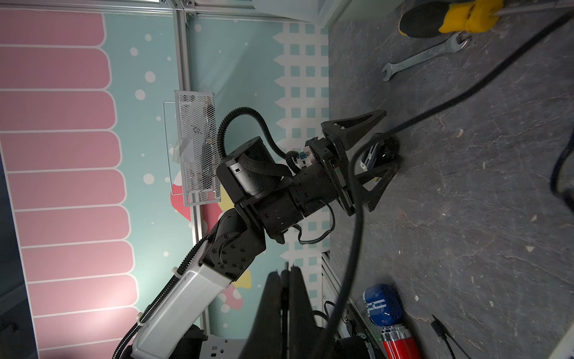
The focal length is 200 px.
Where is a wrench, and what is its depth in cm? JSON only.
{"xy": [449, 46], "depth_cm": 22.2}
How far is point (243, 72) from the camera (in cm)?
62.4
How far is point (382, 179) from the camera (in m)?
0.290
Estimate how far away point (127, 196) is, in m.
0.621
